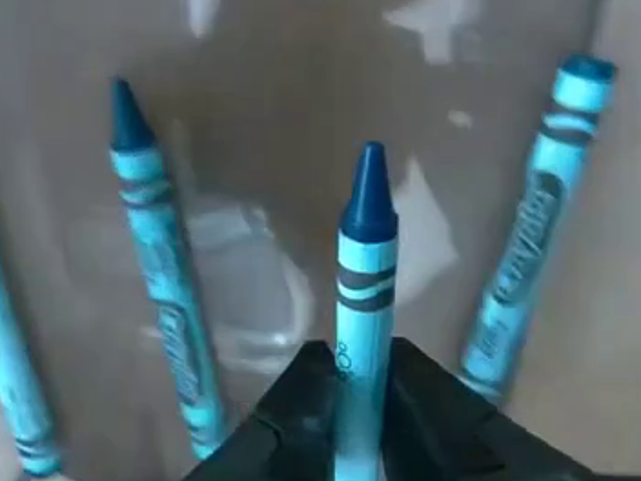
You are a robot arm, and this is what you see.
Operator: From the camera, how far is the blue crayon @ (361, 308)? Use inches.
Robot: 3.3
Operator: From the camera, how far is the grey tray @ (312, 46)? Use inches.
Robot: 4.1
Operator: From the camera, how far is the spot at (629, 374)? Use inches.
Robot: 5.7
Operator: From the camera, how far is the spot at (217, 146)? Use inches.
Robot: 4.4
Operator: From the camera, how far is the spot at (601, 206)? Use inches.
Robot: 4.9
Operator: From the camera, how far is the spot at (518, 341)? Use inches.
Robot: 5.2
